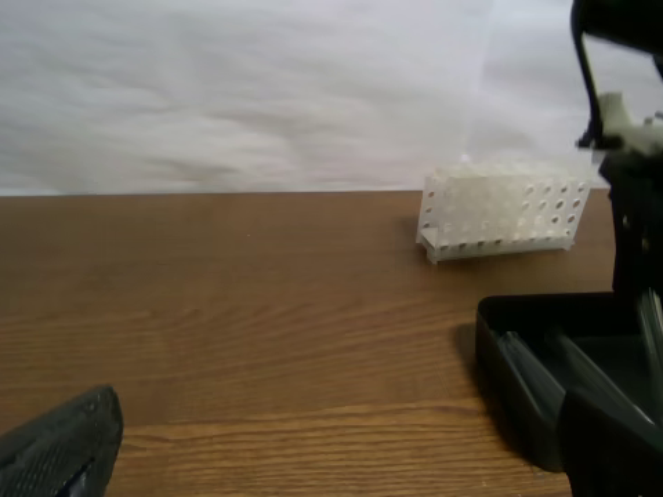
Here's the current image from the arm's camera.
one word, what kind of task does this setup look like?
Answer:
sorting
Is it more than 0.4 meters from the camera to the plain white wall @ x=180, y=90? Yes or no?
Answer:
yes
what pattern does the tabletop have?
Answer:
It has a brown wood grain pattern with streaks running across it.
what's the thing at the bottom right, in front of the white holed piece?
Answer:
black open tray
